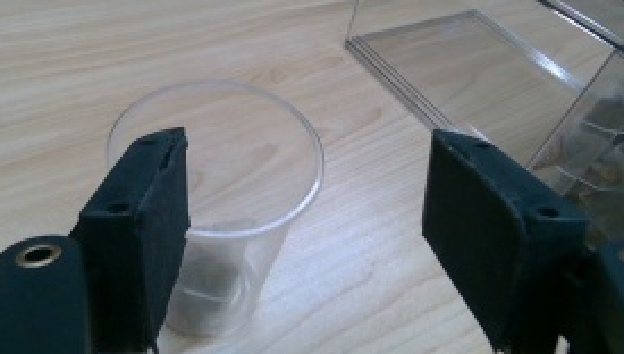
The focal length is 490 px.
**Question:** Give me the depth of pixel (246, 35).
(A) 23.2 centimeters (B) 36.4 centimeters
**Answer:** B

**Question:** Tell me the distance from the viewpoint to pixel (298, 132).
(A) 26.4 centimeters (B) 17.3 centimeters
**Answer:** B

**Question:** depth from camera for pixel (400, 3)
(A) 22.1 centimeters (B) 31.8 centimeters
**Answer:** B

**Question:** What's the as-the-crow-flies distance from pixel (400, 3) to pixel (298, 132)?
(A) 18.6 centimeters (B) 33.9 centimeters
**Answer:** A

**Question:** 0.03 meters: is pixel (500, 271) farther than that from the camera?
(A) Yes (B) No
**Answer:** A

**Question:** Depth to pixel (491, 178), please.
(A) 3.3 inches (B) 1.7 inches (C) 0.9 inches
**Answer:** A

